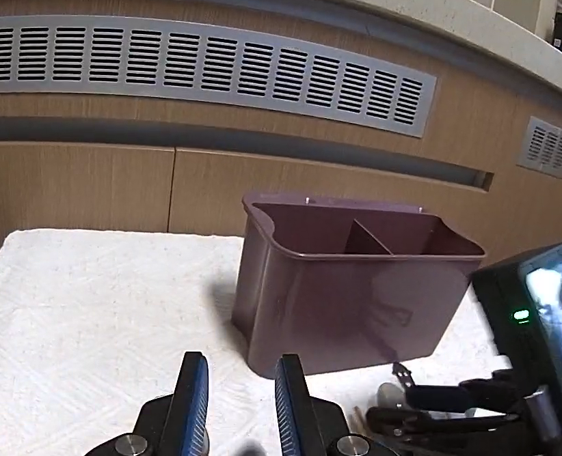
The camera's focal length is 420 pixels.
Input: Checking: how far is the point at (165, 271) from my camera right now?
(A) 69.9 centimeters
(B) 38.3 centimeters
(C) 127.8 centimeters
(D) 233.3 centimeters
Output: B
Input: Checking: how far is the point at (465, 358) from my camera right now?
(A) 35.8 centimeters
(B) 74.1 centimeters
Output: A
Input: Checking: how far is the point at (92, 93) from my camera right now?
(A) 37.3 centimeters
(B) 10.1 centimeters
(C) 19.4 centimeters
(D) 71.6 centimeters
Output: A
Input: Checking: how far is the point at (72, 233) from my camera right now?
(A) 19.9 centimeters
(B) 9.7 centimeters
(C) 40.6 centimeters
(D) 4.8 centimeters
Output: C
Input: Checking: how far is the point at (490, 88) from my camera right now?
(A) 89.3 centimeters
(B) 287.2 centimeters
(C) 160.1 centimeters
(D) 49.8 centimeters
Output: D
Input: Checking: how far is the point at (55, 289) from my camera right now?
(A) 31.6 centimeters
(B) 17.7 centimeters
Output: A
